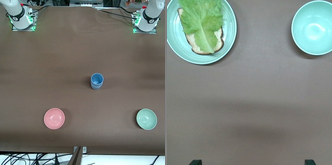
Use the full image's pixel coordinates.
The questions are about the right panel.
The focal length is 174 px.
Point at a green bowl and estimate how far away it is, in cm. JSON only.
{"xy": [317, 27], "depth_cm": 47.9}
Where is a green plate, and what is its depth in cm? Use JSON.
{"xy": [171, 38], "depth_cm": 48.0}
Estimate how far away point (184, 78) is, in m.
0.516
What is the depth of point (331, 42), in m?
0.464
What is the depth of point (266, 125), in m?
0.536
